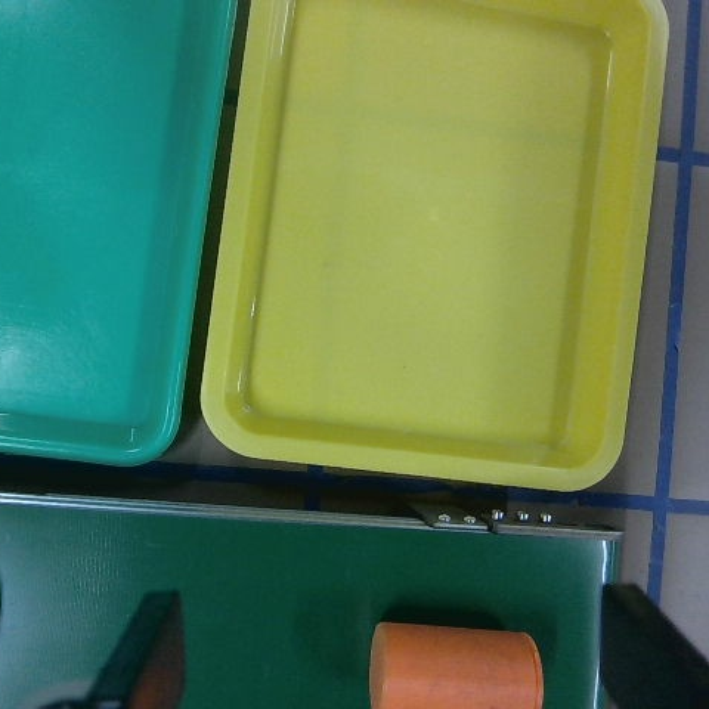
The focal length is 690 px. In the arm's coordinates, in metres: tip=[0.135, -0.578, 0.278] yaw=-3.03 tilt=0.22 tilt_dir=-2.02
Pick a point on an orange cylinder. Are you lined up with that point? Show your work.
Orange cylinder: at (426, 665)
Spot straight below the gripper: (304, 479)
Gap right in the image ≈ 0.056 m
Gap up in the image ≈ -0.089 m
Image right, in the arm's axes = (cos(yaw), sin(yaw)) = (cos(-3.03), sin(-3.03)) = (-0.994, -0.111)
Image up, in the arm's axes = (-sin(yaw), cos(yaw)) = (0.111, -0.994)
Move = gap right · image right + gap up · image up = 0.056 · (-0.994, -0.111) + (-0.089) · (0.111, -0.994) = (-0.066, 0.082) m
Target = tip + move = (0.135, -0.578) + (-0.066, 0.082) = (0.069, -0.496) m
Length of the move = √((-0.066)² + 0.082²) = 0.105 m
Lined up (within 0.02 m)? 0.105 ≥ 0.02, so no
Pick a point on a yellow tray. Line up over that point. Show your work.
Yellow tray: at (432, 257)
Spot straight below the gripper: (304, 479)
Gap right in the image ≈ 0.084 m
Gap up in the image ≈ 0.141 m
Image right, in the arm's axes = (cos(yaw), sin(yaw)) = (cos(-3.03), sin(-3.03)) = (-0.994, -0.111)
Image up, in the arm's axes = (-sin(yaw), cos(yaw)) = (0.111, -0.994)
Move = gap right · image right + gap up · image up = 0.084 · (-0.994, -0.111) + 0.141 · (0.111, -0.994) = (-0.068, -0.149) m
Target = tip + move = (0.135, -0.578) + (-0.068, -0.149) = (0.067, -0.727) m
Length of the move = √((-0.068)² + (-0.149)²) = 0.164 m
Already lined up (within 0.02 m)? 0.164 ≥ 0.02, so no
